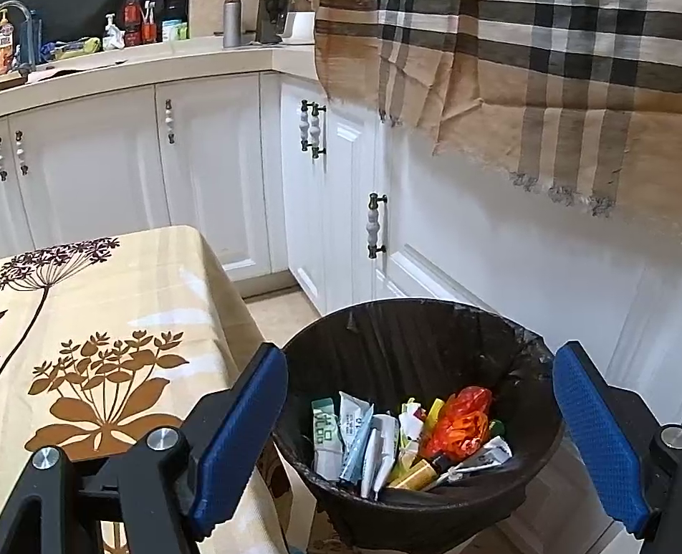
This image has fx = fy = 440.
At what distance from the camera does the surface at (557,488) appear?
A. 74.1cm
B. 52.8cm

B.

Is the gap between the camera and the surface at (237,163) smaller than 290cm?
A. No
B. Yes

B.

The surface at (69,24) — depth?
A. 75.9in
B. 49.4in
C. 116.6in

B.

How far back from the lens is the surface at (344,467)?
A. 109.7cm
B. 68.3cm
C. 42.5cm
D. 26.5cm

C.

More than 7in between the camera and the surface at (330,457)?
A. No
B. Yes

B.

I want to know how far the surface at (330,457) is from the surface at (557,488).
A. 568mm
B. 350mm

B.

